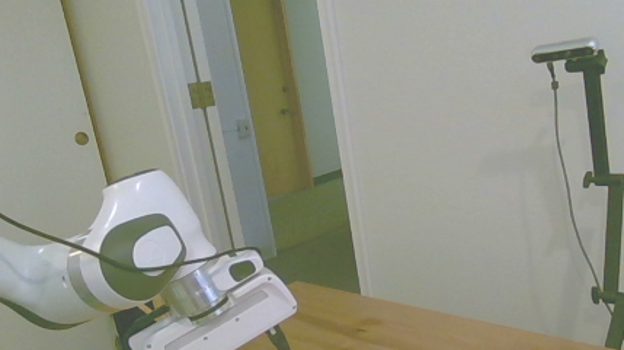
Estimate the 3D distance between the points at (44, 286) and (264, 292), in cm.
24.8
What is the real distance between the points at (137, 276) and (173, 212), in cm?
10.6
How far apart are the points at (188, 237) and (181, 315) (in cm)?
9.9
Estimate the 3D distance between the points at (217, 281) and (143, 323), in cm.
10.7
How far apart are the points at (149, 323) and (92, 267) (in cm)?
15.3
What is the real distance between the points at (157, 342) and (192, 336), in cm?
4.1
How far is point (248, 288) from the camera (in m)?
0.726
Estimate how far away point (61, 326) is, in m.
0.641
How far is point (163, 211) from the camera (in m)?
0.660
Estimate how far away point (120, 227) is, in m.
0.599
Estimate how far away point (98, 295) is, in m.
0.588
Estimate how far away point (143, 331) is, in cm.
70.7
